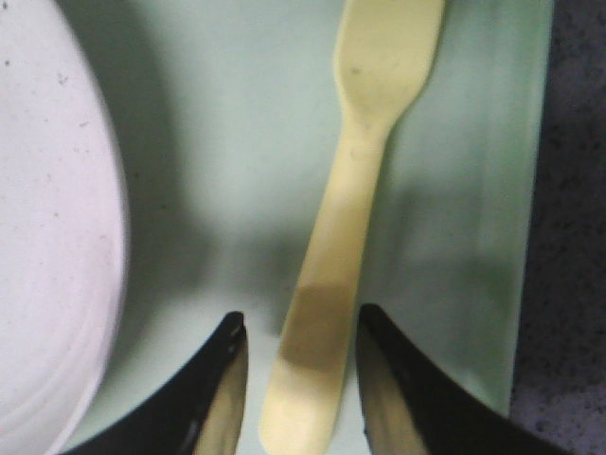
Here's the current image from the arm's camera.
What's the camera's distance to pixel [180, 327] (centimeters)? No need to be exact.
15 cm

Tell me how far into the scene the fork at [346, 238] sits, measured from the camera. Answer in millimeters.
130 mm

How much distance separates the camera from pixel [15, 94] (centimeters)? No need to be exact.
14 cm

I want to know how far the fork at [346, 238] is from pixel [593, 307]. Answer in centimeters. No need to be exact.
7 cm

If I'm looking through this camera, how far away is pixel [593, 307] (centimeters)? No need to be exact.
13 cm

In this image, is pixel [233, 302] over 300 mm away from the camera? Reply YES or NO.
NO

